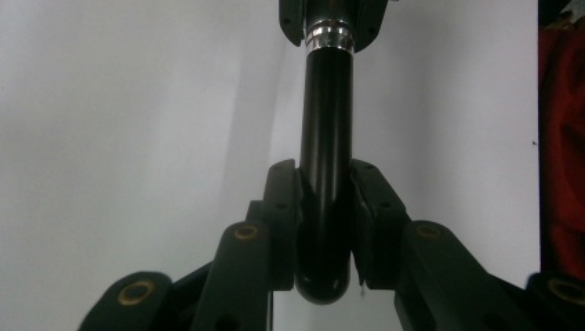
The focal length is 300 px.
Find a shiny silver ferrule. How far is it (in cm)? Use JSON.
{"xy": [330, 35], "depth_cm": 8.9}
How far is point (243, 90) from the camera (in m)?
0.155
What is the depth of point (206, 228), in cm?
13.8
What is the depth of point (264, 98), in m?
0.154
